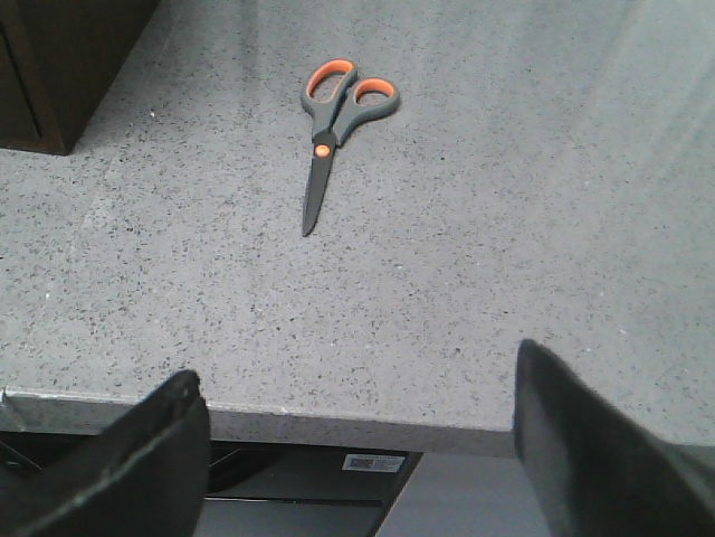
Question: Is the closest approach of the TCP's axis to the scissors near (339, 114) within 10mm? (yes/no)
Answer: no

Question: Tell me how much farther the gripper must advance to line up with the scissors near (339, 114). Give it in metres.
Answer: around 0.349m

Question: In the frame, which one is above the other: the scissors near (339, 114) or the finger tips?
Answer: the scissors near (339, 114)

